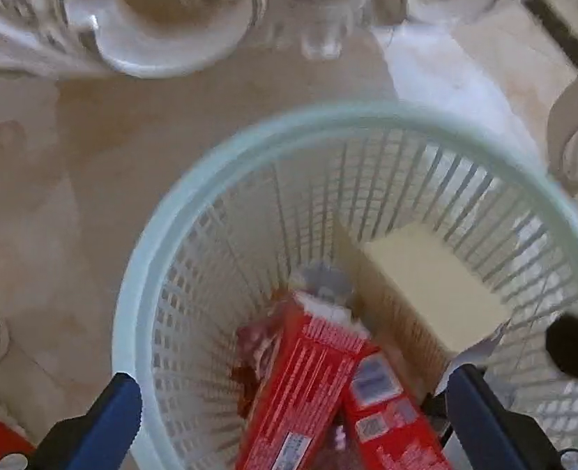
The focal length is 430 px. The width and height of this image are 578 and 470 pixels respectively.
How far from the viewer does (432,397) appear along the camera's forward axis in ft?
0.738

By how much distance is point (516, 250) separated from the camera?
238mm

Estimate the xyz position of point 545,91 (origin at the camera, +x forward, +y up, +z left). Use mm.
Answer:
(554, 230, -395)

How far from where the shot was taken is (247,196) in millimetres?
235

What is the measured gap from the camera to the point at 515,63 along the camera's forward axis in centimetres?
57.6

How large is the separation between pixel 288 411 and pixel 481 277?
16.8 centimetres

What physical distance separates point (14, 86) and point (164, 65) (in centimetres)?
57.6

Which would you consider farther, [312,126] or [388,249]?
[388,249]

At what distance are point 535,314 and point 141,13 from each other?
10.42 inches

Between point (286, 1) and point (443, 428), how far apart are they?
234 mm

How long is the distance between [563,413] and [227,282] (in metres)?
0.217

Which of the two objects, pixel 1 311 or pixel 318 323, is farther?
pixel 1 311

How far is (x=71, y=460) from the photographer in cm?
6.9

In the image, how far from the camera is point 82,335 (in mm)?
402

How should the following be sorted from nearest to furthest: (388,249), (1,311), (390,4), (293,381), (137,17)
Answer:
(137,17) < (390,4) < (293,381) < (388,249) < (1,311)

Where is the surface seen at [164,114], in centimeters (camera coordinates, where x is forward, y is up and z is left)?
(51.6, 15.5, 15.8)

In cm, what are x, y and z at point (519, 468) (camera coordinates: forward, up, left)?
(6.6, -4.5, -4.6)

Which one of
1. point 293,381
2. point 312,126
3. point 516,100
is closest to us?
point 293,381

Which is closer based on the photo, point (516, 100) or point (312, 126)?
point (312, 126)

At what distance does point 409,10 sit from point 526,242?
14.9 cm

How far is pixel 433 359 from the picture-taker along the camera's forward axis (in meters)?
0.210

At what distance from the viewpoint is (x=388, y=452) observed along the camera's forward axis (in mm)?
176

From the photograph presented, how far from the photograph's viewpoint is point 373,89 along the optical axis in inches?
21.06
